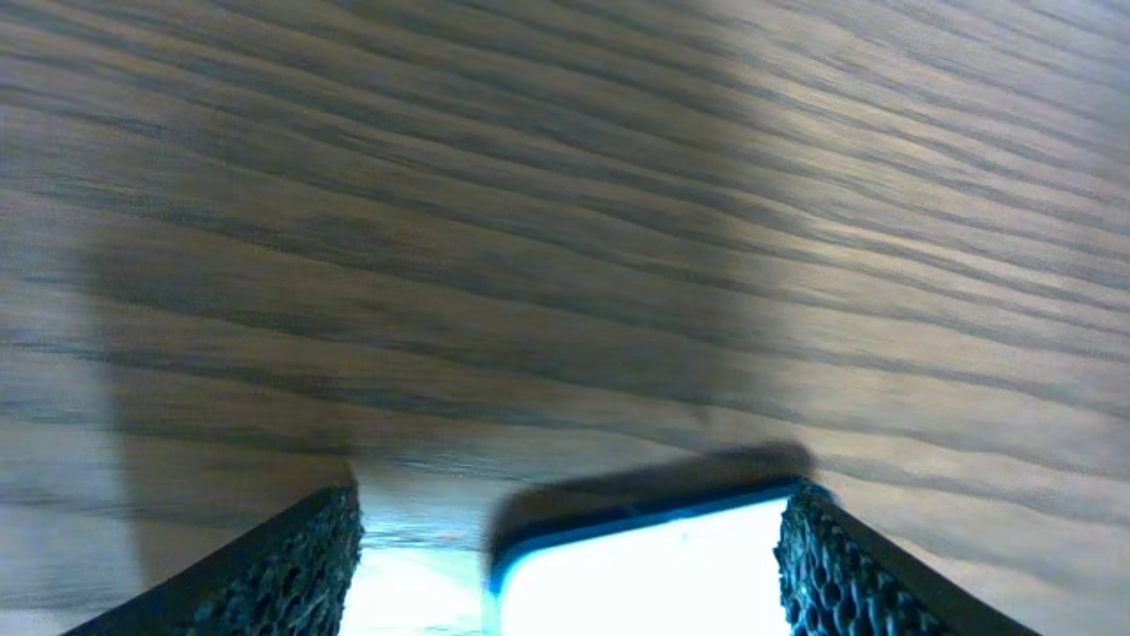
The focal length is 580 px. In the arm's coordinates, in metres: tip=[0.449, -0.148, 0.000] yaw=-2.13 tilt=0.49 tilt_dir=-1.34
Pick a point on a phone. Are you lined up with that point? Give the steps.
Phone: at (664, 567)
Going straight down, the gripper lands at: (542, 496)
Error right in the image ≈ 0.021 m
Error up in the image ≈ -0.015 m
Image right, in the arm's axes = (cos(yaw), sin(yaw)) = (cos(-2.13), sin(-2.13)) = (-0.531, -0.848)
Image up, in the arm's axes = (-sin(yaw), cos(yaw)) = (0.848, -0.531)
Move = error right * image right + error up * image up = 0.021 * (-0.531, -0.848) + (-0.015) * (0.848, -0.531) = (-0.024, -0.010) m
Goal = tip + move = (0.449, -0.148) + (-0.024, -0.010) = (0.425, -0.158) m
Length of the move = sqrt((-0.024)^2 + (-0.010)^2) = 0.026 m
Lined up (within 0.02 m)? 0.026 >= 0.02, so no
